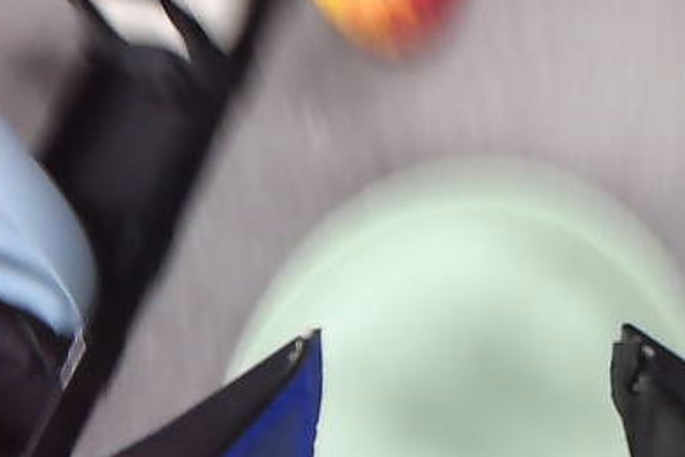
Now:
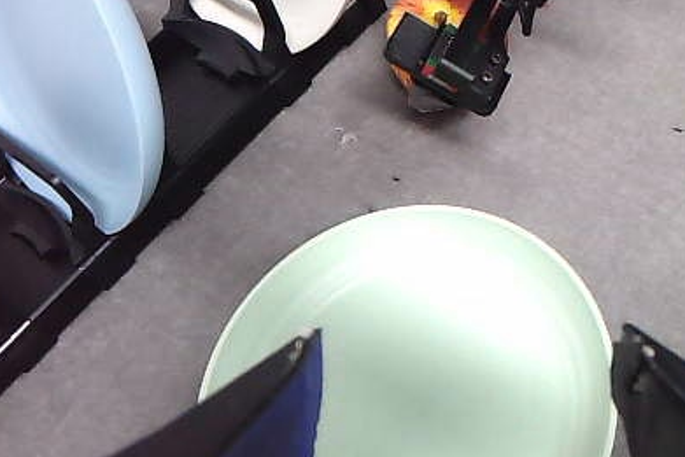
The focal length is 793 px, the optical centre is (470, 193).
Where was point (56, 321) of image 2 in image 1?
[59, 447]
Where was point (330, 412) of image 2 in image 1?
out of view
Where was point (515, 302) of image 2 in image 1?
[560, 281]
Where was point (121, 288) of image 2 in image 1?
[118, 383]
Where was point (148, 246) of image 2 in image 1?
[133, 324]
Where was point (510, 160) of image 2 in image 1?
[509, 91]
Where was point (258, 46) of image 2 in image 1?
[181, 49]
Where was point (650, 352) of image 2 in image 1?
on the gripper
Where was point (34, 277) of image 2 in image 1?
[24, 398]
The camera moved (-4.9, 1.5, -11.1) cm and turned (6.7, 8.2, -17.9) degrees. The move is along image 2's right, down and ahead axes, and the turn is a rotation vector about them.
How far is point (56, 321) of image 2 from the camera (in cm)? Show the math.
Same point in image 1: (59, 447)
Lens distortion: small
Without the rotation = (59, 447) rotated by (-6.7, -8.2, 17.9) degrees = (-201, 403)
Disparity in x = -201 − 56 = -257 px
Pixels from centre = -201 − 470 = -671 px
Depth = (focal length × move right − pixels from centre × move ahead) ÷ disparity = (793 × (-4.9) − (-671) × (-11.1)) ÷ (-257) = (-3885.7 − 7448.1) ÷ (-257) = -11333.8 ÷ (-257) = 44.1 cm
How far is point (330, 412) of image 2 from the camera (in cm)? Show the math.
Same point in image 1: out of view, so can't triangulate
Estimated depth ≈ 39.6 cm
